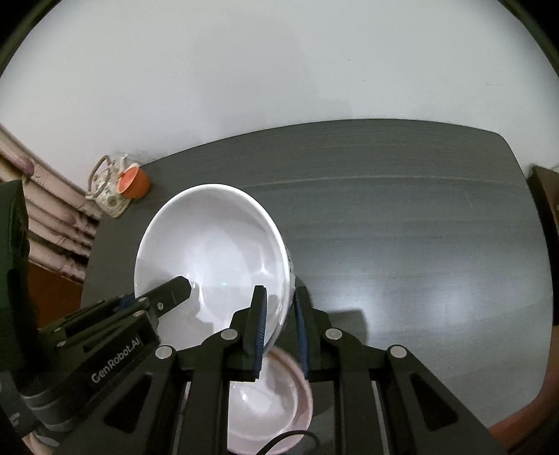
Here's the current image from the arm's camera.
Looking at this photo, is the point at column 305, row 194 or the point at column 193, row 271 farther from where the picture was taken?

the point at column 305, row 194

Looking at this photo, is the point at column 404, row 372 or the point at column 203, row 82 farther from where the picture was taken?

the point at column 203, row 82

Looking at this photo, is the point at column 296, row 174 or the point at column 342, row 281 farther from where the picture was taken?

the point at column 296, row 174

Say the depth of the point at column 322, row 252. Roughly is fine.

28 centimetres

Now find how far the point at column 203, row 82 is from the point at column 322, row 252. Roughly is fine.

35 centimetres

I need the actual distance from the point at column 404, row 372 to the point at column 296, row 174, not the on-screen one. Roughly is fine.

32 centimetres

